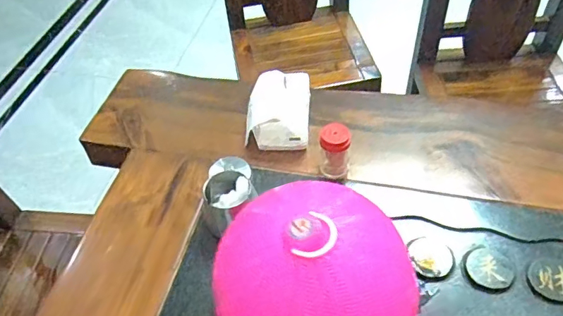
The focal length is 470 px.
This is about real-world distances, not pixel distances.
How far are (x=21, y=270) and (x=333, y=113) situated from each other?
0.815 m

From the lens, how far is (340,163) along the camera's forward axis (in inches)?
31.33

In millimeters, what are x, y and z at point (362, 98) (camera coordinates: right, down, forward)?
(159, -118, 935)

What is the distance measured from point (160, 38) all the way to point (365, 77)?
115.5cm

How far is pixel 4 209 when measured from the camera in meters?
1.103

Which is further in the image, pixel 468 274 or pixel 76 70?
pixel 76 70

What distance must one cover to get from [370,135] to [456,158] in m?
0.154

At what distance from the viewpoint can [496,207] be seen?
0.743 meters

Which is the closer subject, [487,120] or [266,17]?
[487,120]

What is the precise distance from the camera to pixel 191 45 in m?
2.092

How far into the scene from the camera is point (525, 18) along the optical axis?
1283mm

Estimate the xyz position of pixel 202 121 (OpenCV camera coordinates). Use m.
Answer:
(-0.151, -0.070, 0.908)

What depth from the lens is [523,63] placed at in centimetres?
134.6

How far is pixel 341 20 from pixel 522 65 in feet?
1.867

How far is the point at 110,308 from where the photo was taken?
0.688 m

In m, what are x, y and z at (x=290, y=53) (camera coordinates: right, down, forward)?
(0.028, -0.327, 1.487)

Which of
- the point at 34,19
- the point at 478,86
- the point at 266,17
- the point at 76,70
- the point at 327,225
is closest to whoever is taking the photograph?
the point at 327,225

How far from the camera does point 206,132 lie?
0.892 m

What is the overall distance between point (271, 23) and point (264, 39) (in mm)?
75

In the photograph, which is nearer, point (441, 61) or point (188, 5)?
point (441, 61)

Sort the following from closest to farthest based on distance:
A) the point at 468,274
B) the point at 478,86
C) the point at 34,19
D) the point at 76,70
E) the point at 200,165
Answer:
1. the point at 468,274
2. the point at 200,165
3. the point at 478,86
4. the point at 76,70
5. the point at 34,19

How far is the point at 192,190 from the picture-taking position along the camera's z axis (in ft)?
2.617

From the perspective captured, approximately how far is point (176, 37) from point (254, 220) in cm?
178.9
